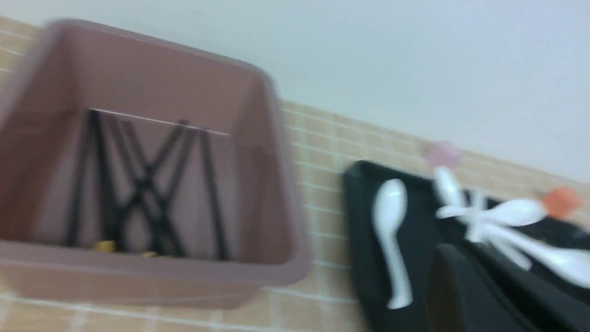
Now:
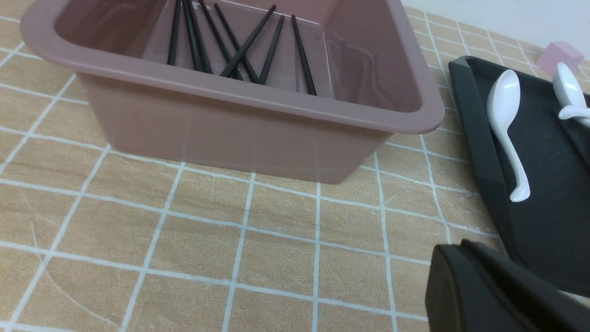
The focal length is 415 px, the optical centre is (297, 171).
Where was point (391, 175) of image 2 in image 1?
[284, 292]
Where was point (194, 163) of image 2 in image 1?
[94, 303]
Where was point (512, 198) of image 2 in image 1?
[390, 306]
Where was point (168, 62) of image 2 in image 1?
[78, 191]
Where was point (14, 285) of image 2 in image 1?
out of view
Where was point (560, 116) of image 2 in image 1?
[437, 216]
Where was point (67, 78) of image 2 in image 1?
out of view
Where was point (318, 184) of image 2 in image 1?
[213, 312]
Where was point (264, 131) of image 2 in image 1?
[156, 284]
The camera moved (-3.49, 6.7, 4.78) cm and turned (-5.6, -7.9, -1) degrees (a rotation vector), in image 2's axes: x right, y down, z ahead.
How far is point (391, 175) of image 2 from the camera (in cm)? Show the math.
Same point in image 1: (284, 292)
Lens distortion: small
With the camera's turn undone = (284, 292) rotated by (5.6, 7.9, 1) degrees = (339, 250)
Parallax in y = 250 - 175 = 75 px
Pixels from centre = 250 - 171 = 79 px
Depth = (focal length × move down - pixels from centre × move ahead) / parallax = (415 × 6.7 - 79 × 4.78) / 75 = (2780.5 - 377.62) / 75 = 2402.88 / 75 = 32.0 cm
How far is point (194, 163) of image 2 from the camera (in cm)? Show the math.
Same point in image 1: (94, 303)
Lens distortion: small
With the camera's turn undone = (94, 303) rotated by (5.6, 7.9, 1) degrees = (163, 251)
Parallax in y = 251 - 163 = 88 px
Pixels from centre = 251 - 171 = 80 px
Depth = (focal length × move down - pixels from centre × move ahead) / parallax = (415 × 6.7 - 80 × 4.78) / 88 = (2780.5 - 382.4) / 88 = 2398.1 / 88 = 27.3 cm
